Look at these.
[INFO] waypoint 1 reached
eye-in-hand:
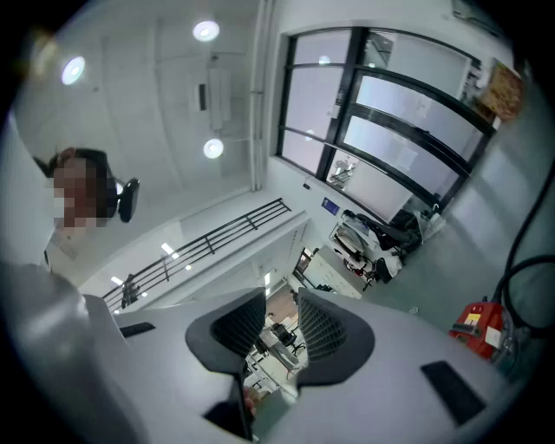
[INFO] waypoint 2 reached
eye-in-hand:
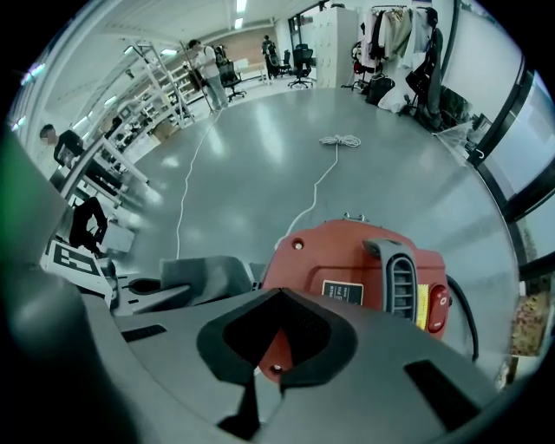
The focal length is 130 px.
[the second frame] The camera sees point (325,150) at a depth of 2.6 feet.
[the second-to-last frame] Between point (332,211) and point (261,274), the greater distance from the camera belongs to point (261,274).
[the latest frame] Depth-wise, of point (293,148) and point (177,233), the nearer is point (177,233).
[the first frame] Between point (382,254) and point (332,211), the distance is 4.8 feet.
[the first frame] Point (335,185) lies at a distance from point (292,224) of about 5.0 feet.
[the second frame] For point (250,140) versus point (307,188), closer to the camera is point (307,188).
